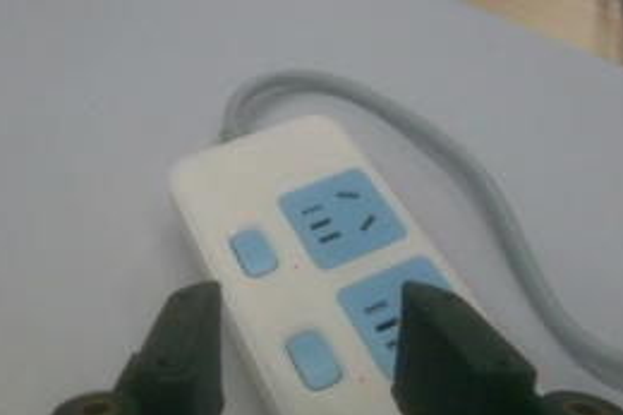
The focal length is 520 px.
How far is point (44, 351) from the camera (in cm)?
18.7
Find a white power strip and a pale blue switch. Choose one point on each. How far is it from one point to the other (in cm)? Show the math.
White power strip: at (310, 243), depth ~ 17.3 cm
Pale blue switch: at (310, 353), depth ~ 15.3 cm
Gap across the image ~ 3.4 cm
Depth gap = 17.3 - 15.3 = 2.0 cm
Distance = sqrt(gap across the image**2 + depth gap**2) = sqrt(3.4**2 + 2.0**2) = 3.9 cm
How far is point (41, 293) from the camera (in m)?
0.199
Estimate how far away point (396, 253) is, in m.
0.169
